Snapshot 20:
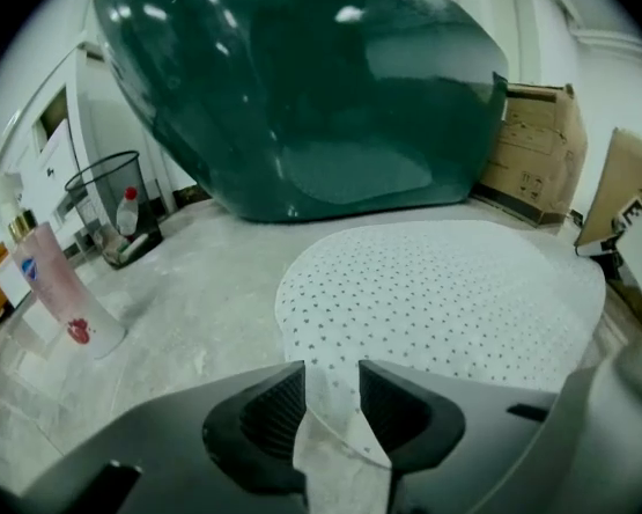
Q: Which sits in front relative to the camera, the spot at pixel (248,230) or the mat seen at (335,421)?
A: the mat seen at (335,421)
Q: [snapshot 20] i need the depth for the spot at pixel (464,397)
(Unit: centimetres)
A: 4cm
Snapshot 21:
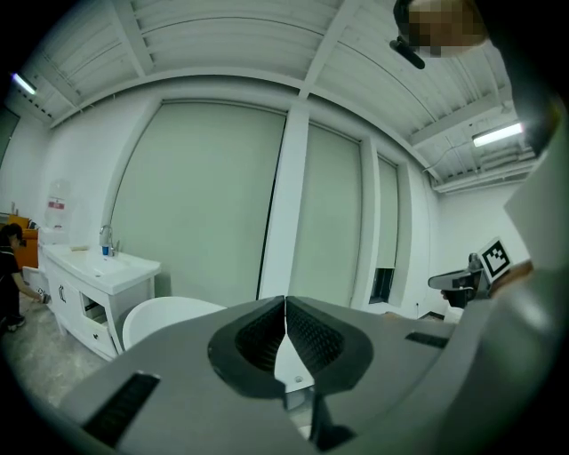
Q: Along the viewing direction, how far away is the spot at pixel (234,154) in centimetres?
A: 116cm
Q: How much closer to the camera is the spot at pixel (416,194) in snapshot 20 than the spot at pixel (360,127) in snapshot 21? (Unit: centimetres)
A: 98cm
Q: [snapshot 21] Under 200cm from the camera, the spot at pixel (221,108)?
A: yes
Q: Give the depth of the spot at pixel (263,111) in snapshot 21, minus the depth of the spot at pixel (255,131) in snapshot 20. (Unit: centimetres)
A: 102cm
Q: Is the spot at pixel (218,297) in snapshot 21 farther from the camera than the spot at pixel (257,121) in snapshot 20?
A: yes
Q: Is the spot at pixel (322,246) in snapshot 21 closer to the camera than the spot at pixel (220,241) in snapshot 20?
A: no
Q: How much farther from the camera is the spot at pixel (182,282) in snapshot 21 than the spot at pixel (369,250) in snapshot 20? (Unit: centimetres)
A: 68cm
